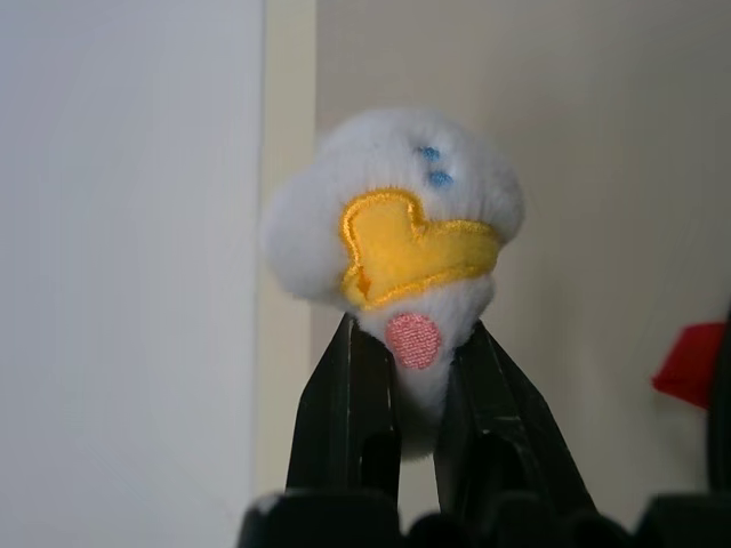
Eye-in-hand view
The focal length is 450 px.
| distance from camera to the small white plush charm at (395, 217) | 7.0 cm |
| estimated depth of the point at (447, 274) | 6.9 cm |
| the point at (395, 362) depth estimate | 7.0 cm |
